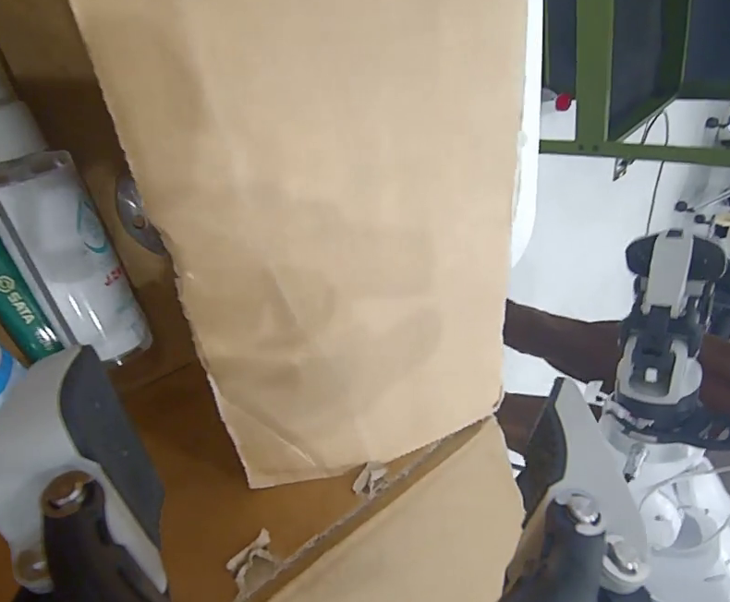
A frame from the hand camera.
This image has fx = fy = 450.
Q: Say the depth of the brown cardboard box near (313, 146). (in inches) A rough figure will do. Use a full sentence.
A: The z-distance from the camera to the brown cardboard box near (313, 146) is 5in.
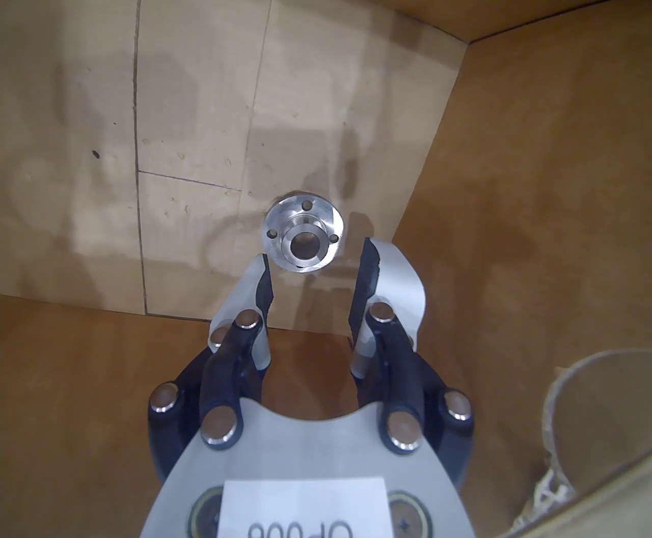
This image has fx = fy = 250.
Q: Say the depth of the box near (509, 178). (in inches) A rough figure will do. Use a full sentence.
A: The z-distance from the camera to the box near (509, 178) is 4in.
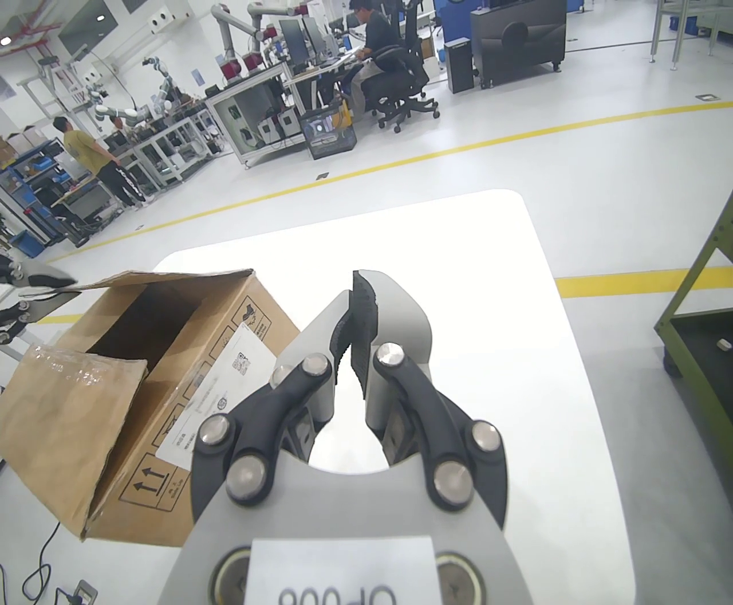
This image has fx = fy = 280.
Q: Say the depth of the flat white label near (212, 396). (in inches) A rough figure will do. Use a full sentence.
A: The z-distance from the camera to the flat white label near (212, 396) is 10in.
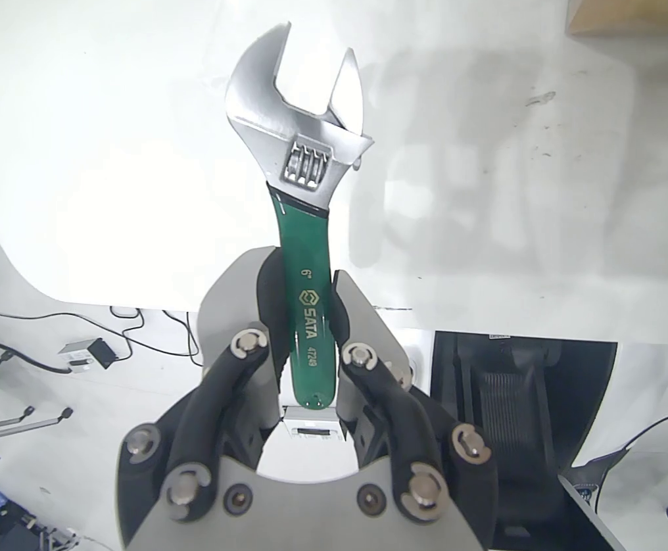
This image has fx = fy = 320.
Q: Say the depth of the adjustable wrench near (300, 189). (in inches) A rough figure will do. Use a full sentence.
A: The z-distance from the camera to the adjustable wrench near (300, 189) is 4in.
